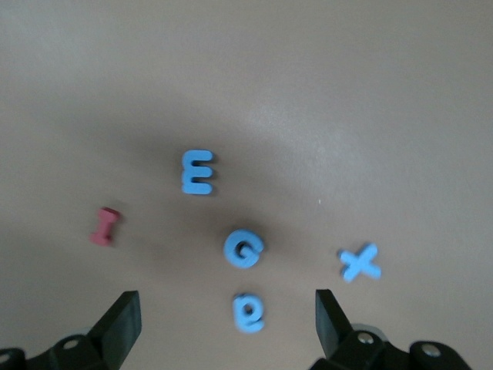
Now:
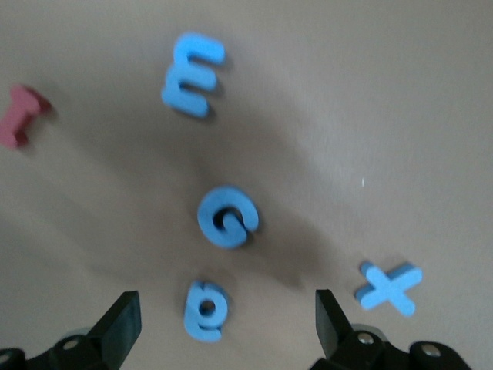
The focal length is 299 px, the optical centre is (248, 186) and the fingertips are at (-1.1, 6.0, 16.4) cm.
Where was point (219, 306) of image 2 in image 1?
[256, 305]
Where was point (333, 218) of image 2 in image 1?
[311, 227]
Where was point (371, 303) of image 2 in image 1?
[350, 277]
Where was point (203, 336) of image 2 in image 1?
[252, 329]
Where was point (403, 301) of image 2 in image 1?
[371, 269]
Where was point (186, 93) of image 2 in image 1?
[196, 183]
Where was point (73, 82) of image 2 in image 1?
[129, 196]
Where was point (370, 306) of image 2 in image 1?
[350, 280]
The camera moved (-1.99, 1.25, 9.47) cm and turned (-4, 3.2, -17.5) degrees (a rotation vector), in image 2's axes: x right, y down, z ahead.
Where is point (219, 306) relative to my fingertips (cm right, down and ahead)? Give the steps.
Match in image 1: (256, 305)
Lens distortion: small
With the camera's turn undone = (256, 305) rotated by (4, -3.2, 17.5) degrees = (207, 277)
Disparity in y = 277 − 306 = -29 px
Pixels from centre = 277 − 186 = 91 px
Depth = (focal length × move down − pixels from centre × move ahead) ÷ disparity = (299 × 1.25 − 91 × 9.47) ÷ (-29) = (373.75 − 861.77) ÷ (-29) = -488.02 ÷ (-29) = 16.8 cm
Right of the camera = (x − centre x) × depth ÷ focal length = (219 − 248) × 16.8 ÷ 299 = -1.6 cm
Down from the camera = (y − centre y) × depth ÷ focal length = (306 − 186) × 16.8 ÷ 299 = 6.7 cm
Offset = (right, down, depth) − fingertips = (-1.6, 6.7, 16.8) − (-1.1, 6.0, 16.4) = (-0.5, 0.7, 0.4) cm
Between the fingers? yes
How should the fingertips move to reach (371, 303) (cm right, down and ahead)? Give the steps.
Match in image 1: (350, 277)
Lens distortion: small
With the camera's turn undone = (350, 277) rotated by (4, -3.2, 17.5) degrees = (302, 277)
Disparity in x = 302 − 371 = -69 px
Pixels from centre = 302 − 248 = 54 px
Depth = (focal length × move right − pixels from centre × move ahead) ÷ disparity = (299 × (-1.99) − 54 × 9.47) ÷ (-69) = (-595.01 − 511.38) ÷ (-69) = -1106.39 ÷ (-69) = 16.0 cm
Right of the camera = (x − centre x) × depth ÷ focal length = (371 − 248) × 16.0 ÷ 299 = 6.6 cm
Down from the camera = (y − centre y) × depth ÷ focal length = (303 − 186) × 16.0 ÷ 299 = 6.3 cm
Offset = (right, down, depth) − fingertips = (6.6, 6.3, 16.0) − (-1.1, 6.0, 16.4) = (7.7, 0.3, -0.4) cm
Between the fingers? no
